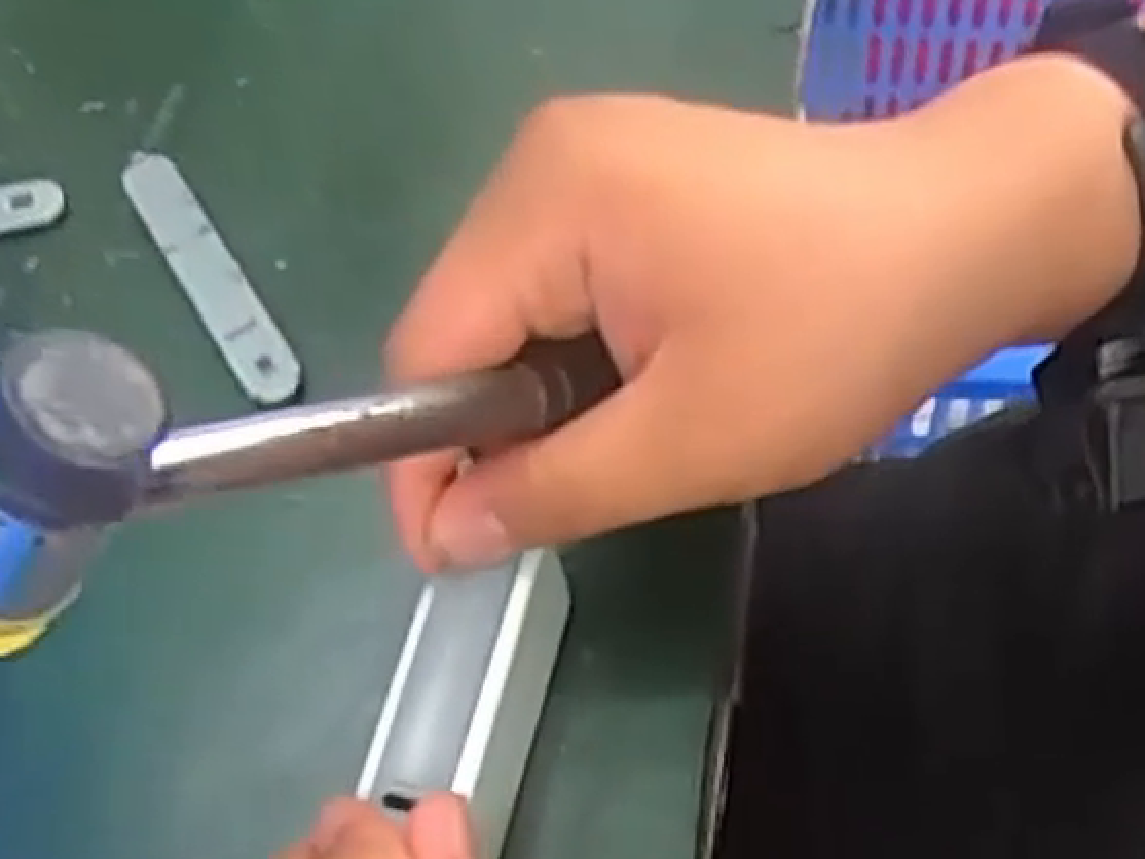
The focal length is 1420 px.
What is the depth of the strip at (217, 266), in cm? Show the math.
Edges: (134, 153), (287, 404)
Real span: about 7.9 cm
Span in the image = sqrt((287 - 134)^2 + (404 - 153)^2) = 294 px
Depth = focal length * real span / span in the image = 1420 * 7.9 / 294 = 38.2 cm
